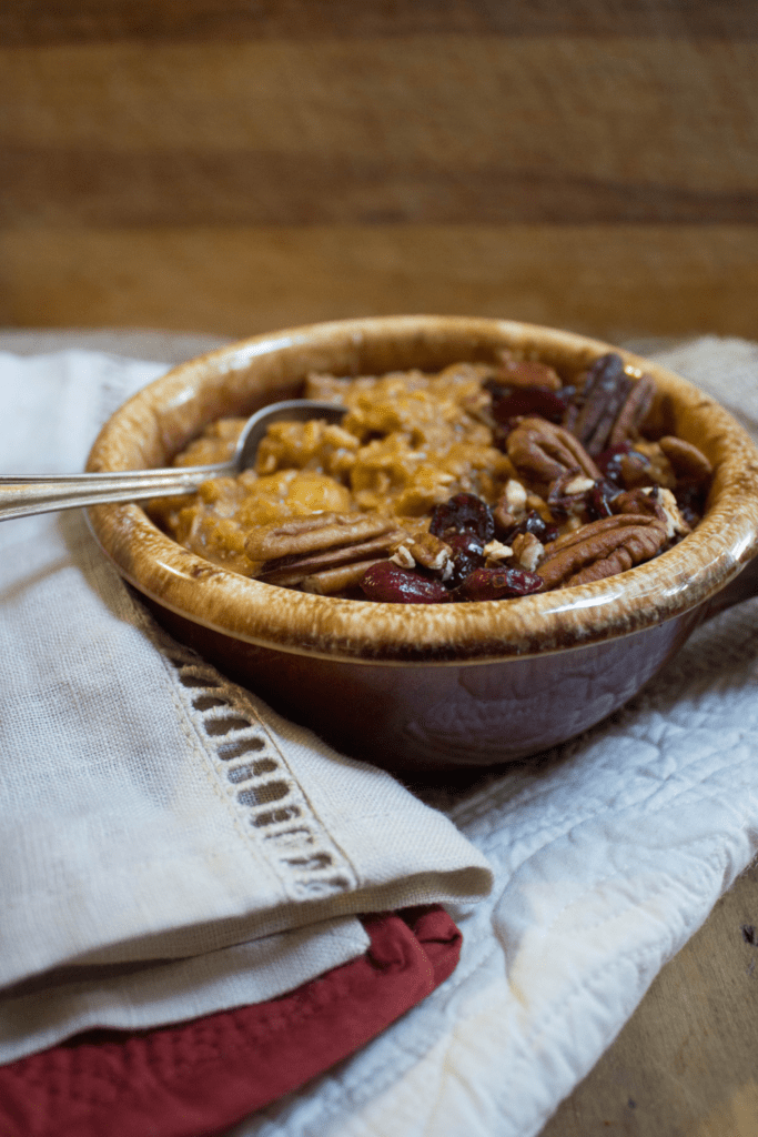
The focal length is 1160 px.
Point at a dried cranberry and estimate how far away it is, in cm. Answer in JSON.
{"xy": [401, 585], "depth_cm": 22.4}
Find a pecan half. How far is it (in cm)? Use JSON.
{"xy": [313, 533], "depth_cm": 23.8}
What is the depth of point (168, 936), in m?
0.194
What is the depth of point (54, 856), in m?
0.198
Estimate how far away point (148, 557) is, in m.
0.231
